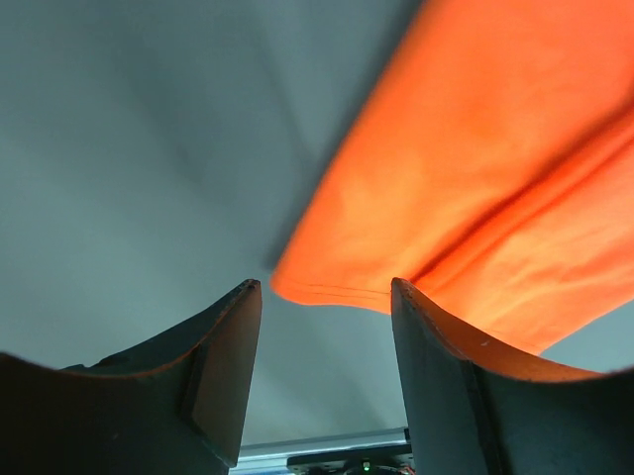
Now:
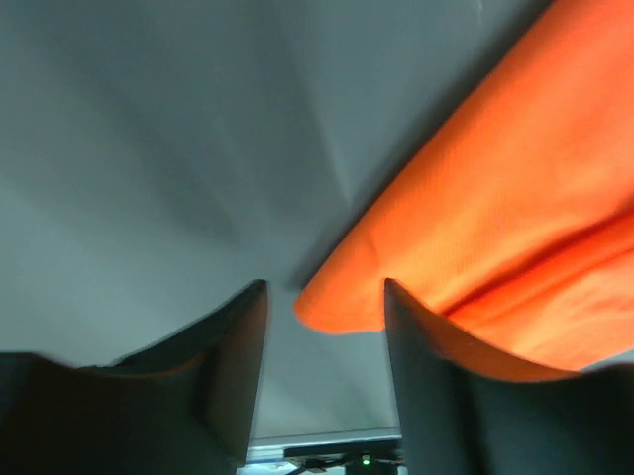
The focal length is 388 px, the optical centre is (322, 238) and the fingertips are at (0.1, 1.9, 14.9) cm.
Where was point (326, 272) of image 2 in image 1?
[295, 243]
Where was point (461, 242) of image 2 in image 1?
[406, 212]
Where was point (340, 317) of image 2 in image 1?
[310, 286]
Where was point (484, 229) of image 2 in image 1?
[422, 198]
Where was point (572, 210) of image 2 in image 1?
[487, 182]
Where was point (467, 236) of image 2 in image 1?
[409, 205]
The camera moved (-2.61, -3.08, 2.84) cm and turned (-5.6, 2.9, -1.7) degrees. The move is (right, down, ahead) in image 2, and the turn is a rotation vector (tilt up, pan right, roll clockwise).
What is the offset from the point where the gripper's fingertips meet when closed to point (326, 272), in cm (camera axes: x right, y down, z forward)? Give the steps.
Match in image 1: (295, 243)
Lens distortion: small
Without the rotation = (295, 243) rotated by (5.6, -2.9, 1.7) degrees = (275, 204)
Parallax in y = 204 − 272 = -68 px
Pixels from centre = 204 − 238 = -34 px
Depth = (focal length × move down − pixels from centre × move ahead) / parallax = (388 × (-3.08) − (-34) × 2.84) / (-68) = (-1195.04 − (-96.56)) / (-68) = -1098.48 / (-68) = 16.2 cm
Right of the camera = (x − centre x) × depth / focal length = (326 − 322) × 16.2 / 388 = 0.2 cm
Down from the camera = (y − centre y) × depth / focal length = (272 − 238) × 16.2 / 388 = 1.4 cm
Offset = (right, down, depth) − fingertips = (0.2, 1.4, 16.2) − (0.1, 1.9, 14.9) = (0.1, -0.5, 1.3) cm
Between the fingers? maybe
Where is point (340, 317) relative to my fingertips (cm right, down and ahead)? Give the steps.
Match in image 1: (310, 286)
Lens distortion: small
Without the rotation = (310, 286) rotated by (5.6, -2.9, 1.7) degrees = (290, 247)
Parallax in y = 247 − 317 = -70 px
Pixels from centre = 247 − 238 = 9 px
Depth = (focal length × move down − pixels from centre × move ahead) / parallax = (388 × (-3.08) − 9 × 2.84) / (-70) = (-1195.04 − 25.56) / (-70) = -1220.6 / (-70) = 17.4 cm
Right of the camera = (x − centre x) × depth / focal length = (340 − 322) × 17.4 / 388 = 0.8 cm
Down from the camera = (y − centre y) × depth / focal length = (317 − 238) × 17.4 / 388 = 3.5 cm
Offset = (right, down, depth) − fingertips = (0.8, 3.5, 17.4) − (0.1, 1.9, 14.9) = (0.7, 1.6, 2.5) cm
Between the fingers? no
